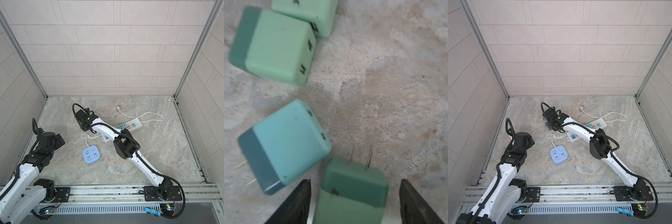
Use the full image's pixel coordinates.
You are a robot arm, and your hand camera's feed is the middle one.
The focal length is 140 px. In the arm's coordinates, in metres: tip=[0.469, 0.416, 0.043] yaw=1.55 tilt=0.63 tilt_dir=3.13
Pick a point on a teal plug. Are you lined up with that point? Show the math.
Teal plug: at (286, 143)
Going straight down, the gripper lands at: (353, 185)
Gap right in the image ≈ -0.041 m
Gap up in the image ≈ 0.026 m
Image right, in the arm's axes = (cos(yaw), sin(yaw)) = (cos(1.55), sin(1.55)) = (0.021, 1.000)
Image up, in the arm's axes = (-sin(yaw), cos(yaw)) = (-1.000, 0.021)
Move = gap right × image right + gap up × image up = -0.041 × (0.021, 1.000) + 0.026 × (-1.000, 0.021) = (-0.027, -0.040) m
Goal = tip + move = (0.469, 0.416) + (-0.027, -0.040) = (0.442, 0.376) m
Distance to move = √((-0.027)² + (-0.040)²) = 0.048 m
Lined up (within 0.02 m)? 0.048 ≥ 0.02, so no
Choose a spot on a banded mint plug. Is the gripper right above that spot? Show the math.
Banded mint plug: at (276, 45)
Going straight down, the gripper lands at: (353, 185)
Gap right in the image ≈ -0.052 m
Gap up in the image ≈ 0.085 m
Image right, in the arm's axes = (cos(yaw), sin(yaw)) = (cos(1.55), sin(1.55)) = (0.021, 1.000)
Image up, in the arm's axes = (-sin(yaw), cos(yaw)) = (-1.000, 0.021)
Move = gap right × image right + gap up × image up = -0.052 × (0.021, 1.000) + 0.085 × (-1.000, 0.021) = (-0.086, -0.050) m
Goal = tip + move = (0.469, 0.416) + (-0.086, -0.050) = (0.383, 0.366) m
Distance to move = √((-0.086)² + (-0.050)²) = 0.099 m
Lined up (within 0.02 m)? 0.099 ≥ 0.02, so no
